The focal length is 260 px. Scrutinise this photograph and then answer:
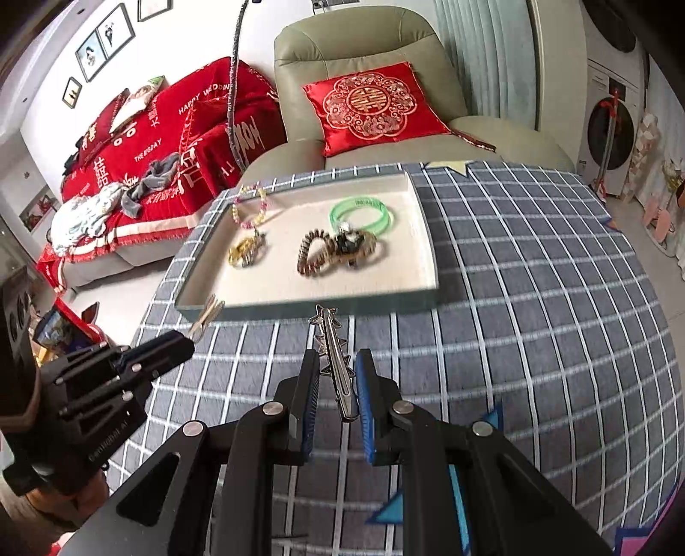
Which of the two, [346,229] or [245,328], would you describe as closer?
[245,328]

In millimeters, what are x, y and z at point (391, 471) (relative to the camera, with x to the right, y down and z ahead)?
(42, 134, 161)

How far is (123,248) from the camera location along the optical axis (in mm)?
1115

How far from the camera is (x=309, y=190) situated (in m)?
0.372

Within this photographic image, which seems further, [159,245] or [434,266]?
[159,245]

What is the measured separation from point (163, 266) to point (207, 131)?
0.989 meters

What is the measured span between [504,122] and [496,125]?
56 millimetres

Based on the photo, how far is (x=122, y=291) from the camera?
4.666ft

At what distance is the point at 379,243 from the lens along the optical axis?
0.991ft

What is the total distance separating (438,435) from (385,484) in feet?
0.461

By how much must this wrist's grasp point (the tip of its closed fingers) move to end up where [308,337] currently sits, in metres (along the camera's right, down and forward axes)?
(-0.027, 0.007, 0.121)

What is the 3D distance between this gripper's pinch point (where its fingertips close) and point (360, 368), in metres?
0.030

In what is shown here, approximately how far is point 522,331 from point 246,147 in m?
1.140

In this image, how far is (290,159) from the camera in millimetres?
696

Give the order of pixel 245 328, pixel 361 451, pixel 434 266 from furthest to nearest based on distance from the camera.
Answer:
pixel 245 328, pixel 434 266, pixel 361 451

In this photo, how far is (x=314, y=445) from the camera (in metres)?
0.186

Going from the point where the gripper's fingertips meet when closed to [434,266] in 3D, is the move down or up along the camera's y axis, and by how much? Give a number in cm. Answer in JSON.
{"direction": "up", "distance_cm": 6.0}

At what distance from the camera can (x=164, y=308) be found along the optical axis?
335 millimetres

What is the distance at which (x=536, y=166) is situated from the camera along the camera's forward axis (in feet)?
1.126

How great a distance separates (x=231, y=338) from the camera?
0.271 meters

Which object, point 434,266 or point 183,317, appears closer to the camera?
point 434,266

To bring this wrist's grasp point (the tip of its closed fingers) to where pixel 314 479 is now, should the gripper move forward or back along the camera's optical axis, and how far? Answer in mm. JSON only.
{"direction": "forward", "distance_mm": 39}

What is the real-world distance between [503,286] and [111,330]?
1886 mm

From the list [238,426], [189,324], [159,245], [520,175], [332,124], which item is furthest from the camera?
[159,245]

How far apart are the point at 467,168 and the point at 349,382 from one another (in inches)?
16.54

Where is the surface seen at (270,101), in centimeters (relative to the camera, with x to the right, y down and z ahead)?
(-34.8, -102.6, 111.7)

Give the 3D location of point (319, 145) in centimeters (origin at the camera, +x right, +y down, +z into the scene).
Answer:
(-5.7, -52.7, 84.5)
